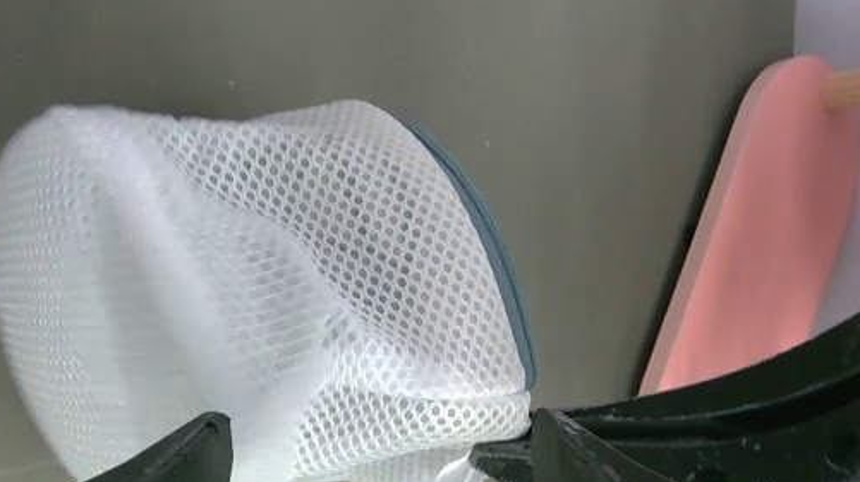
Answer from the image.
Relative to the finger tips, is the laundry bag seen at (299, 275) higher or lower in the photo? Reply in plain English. The laundry bag seen at (299, 275) is higher in the photo.
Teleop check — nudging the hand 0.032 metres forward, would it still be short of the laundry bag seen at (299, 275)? yes
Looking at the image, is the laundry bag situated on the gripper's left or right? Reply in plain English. The laundry bag? left.
